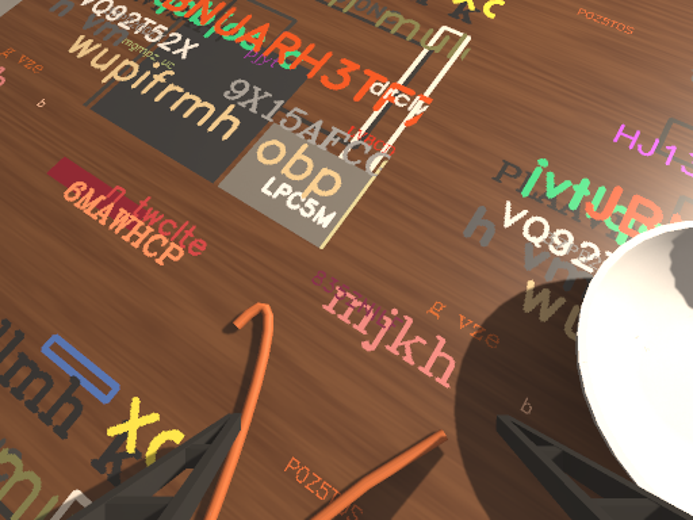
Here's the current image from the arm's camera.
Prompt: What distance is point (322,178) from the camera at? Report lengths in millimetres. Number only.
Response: 208

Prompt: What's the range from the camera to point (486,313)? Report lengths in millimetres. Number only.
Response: 179

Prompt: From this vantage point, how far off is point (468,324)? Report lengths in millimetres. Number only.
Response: 178

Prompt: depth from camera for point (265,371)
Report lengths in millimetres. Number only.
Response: 173

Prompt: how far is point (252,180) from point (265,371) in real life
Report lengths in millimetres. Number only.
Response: 95

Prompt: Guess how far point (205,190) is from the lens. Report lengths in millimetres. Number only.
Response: 207

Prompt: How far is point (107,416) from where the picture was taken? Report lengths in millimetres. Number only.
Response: 168

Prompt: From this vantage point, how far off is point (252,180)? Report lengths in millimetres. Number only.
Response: 209

